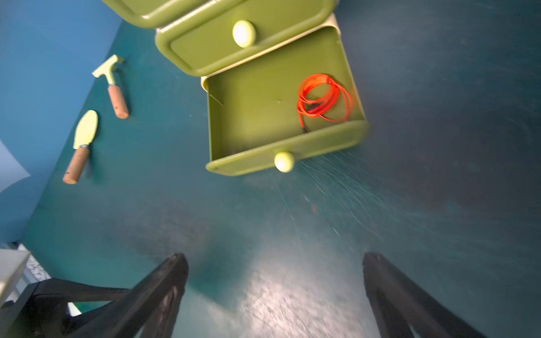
[request] How far to go forward till I'm level with the smooth round knob at <243, 28>?
a. 0.04 m b. 0.33 m c. 0.17 m d. 0.09 m
[reply] c. 0.17 m
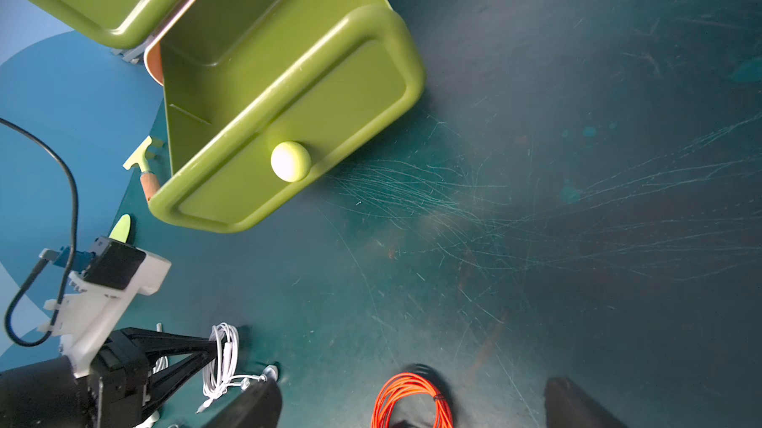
[request] How far to go forward till I'm level with the round knob at <290, 160>?
a. 0.07 m b. 0.12 m
[reply] b. 0.12 m
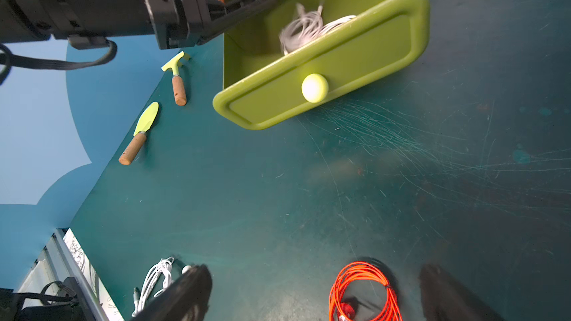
[request] How far to go forward till I'm level with the pale green round knob at <314, 84>?
a. 0.14 m b. 0.06 m
[reply] a. 0.14 m
